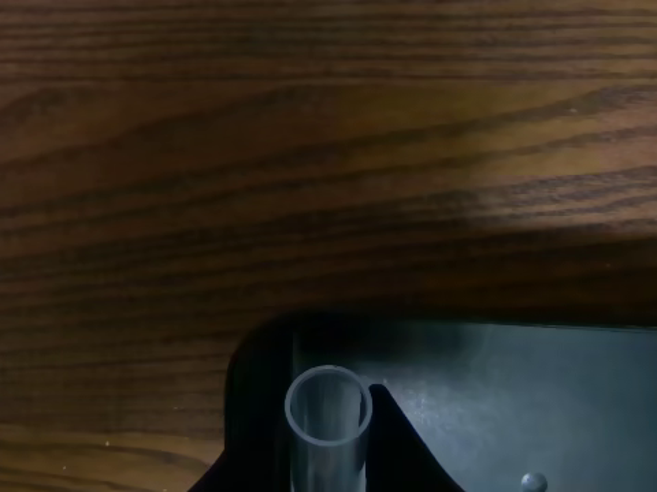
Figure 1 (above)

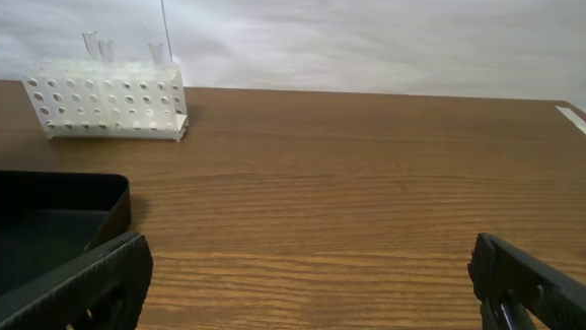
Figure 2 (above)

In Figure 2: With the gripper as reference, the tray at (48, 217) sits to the left.
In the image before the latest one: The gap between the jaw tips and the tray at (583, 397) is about 97 mm.
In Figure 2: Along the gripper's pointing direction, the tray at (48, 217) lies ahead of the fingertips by 177 mm.
